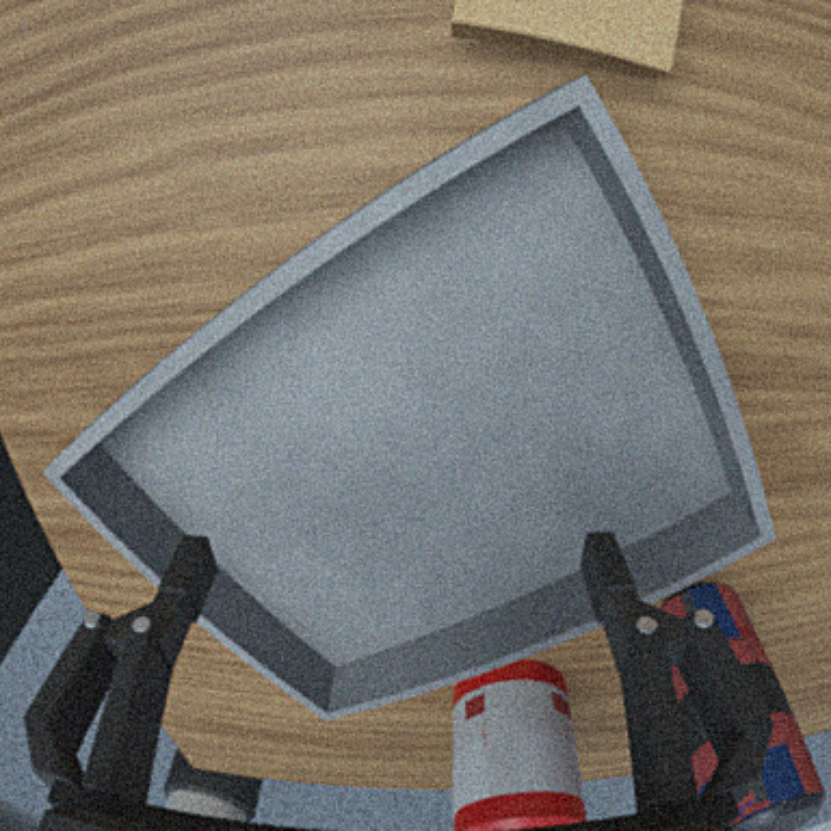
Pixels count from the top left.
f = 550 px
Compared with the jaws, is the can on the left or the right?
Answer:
Right, that's it.
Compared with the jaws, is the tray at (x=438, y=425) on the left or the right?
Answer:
Right, that's it.
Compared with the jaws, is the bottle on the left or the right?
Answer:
Right, that's it.
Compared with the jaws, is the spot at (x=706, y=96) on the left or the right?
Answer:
Right, that's it.
